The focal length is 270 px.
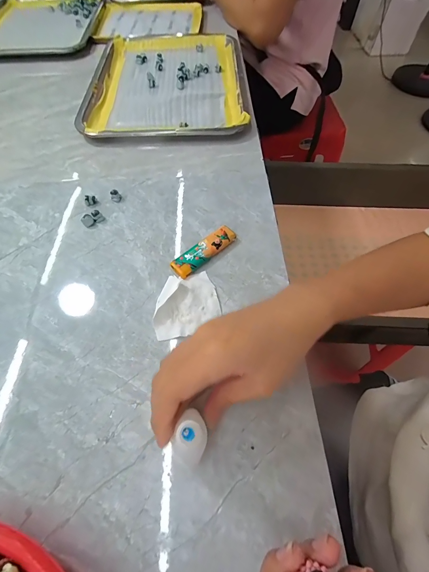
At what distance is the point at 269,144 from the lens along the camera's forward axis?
3.080 feet

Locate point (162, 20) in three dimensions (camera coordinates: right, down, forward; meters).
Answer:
(-0.122, -0.626, 0.629)

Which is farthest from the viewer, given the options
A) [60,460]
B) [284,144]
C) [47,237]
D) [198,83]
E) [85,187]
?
[284,144]

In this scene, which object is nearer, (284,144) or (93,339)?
(93,339)

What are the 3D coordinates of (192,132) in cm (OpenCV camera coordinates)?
(-3.1, -22.3, 38.8)

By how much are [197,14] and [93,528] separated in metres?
0.944

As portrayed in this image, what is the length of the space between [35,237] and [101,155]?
0.527ft

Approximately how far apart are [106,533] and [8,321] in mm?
199

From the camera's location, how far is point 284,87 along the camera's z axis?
2.558 feet

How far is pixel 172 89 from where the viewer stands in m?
0.457

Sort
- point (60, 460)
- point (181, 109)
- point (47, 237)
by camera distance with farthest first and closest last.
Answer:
point (181, 109)
point (47, 237)
point (60, 460)

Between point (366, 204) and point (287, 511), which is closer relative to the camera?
point (287, 511)

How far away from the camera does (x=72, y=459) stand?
0.654 feet

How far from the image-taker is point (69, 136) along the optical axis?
1.342 ft

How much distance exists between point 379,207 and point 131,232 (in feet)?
2.337

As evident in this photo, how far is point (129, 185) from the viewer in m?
0.353

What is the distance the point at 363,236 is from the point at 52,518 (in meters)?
0.771

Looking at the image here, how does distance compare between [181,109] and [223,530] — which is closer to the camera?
[223,530]

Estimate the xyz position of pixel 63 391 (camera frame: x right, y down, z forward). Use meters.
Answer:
(-0.127, 0.088, 0.224)

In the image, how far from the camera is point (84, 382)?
0.228 metres

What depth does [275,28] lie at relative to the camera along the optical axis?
590 mm

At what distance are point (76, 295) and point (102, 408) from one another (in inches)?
4.51

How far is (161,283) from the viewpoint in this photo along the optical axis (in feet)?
0.908
